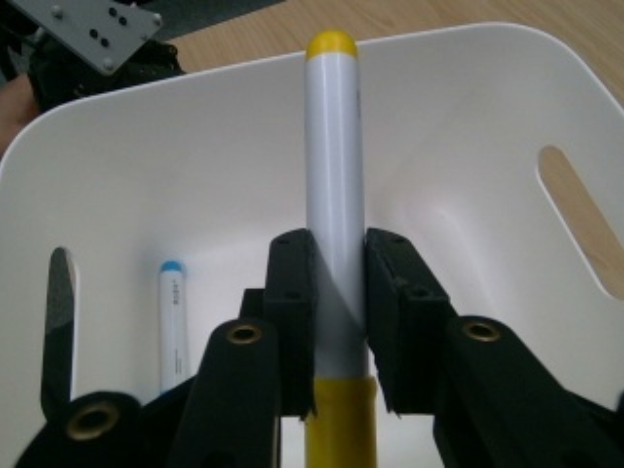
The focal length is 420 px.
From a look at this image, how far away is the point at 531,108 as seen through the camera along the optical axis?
21.6 cm

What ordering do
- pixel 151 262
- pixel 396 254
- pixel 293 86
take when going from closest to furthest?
pixel 396 254, pixel 293 86, pixel 151 262

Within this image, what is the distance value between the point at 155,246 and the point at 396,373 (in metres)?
0.23

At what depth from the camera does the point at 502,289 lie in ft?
0.90

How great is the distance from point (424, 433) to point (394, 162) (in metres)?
0.17

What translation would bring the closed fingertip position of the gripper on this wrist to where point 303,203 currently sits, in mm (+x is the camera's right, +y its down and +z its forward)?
(-12, -29, 176)

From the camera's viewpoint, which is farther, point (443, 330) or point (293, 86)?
point (293, 86)

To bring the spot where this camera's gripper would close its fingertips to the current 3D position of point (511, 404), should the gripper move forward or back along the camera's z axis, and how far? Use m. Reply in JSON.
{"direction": "back", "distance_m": 0.058}

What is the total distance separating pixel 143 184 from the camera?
0.24 meters

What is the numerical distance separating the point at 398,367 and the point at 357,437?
27mm

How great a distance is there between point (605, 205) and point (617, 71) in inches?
10.76

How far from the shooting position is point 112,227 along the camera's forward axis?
24.2 cm

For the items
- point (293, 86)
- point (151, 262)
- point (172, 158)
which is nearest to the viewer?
point (293, 86)

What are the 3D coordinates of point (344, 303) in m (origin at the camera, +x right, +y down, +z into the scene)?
(0.008, 0.017, 0.102)

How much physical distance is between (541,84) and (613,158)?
5.1cm

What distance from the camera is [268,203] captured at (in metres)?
0.28

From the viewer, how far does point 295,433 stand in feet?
0.82

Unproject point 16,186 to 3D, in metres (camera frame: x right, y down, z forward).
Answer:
(-0.127, -0.021, 0.177)

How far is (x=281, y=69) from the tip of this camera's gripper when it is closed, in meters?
0.12

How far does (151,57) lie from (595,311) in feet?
1.04

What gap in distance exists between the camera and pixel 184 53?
410 mm

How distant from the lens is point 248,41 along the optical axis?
0.41m

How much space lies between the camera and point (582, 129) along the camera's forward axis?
0.19 meters

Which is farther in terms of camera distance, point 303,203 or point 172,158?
point 303,203

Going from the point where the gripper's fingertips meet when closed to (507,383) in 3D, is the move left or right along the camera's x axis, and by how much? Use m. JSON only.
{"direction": "right", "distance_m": 0.021}

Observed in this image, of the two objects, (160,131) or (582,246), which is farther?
(582,246)

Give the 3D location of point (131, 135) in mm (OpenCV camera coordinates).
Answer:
(-91, -50, 211)
